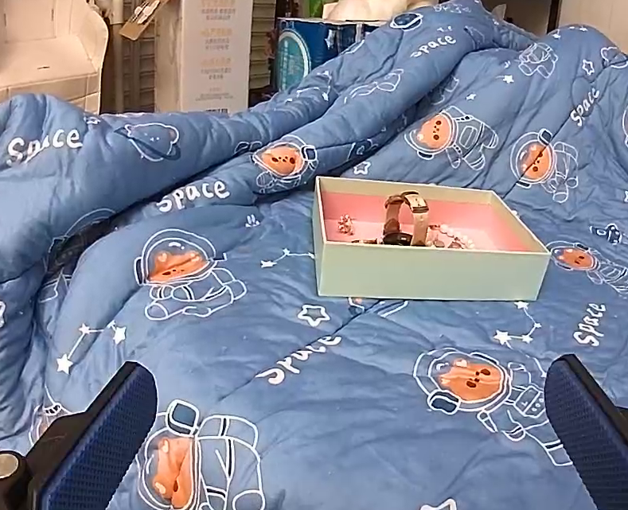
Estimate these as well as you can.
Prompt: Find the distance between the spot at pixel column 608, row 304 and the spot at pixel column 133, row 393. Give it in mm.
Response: around 443 mm

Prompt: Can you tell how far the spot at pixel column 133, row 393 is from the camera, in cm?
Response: around 10.2 cm

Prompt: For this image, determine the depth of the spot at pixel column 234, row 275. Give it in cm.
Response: around 39.3 cm

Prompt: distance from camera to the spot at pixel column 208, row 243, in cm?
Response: around 42.0 cm

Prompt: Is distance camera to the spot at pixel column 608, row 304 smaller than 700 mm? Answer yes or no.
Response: yes

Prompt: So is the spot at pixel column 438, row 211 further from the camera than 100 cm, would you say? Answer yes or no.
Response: no

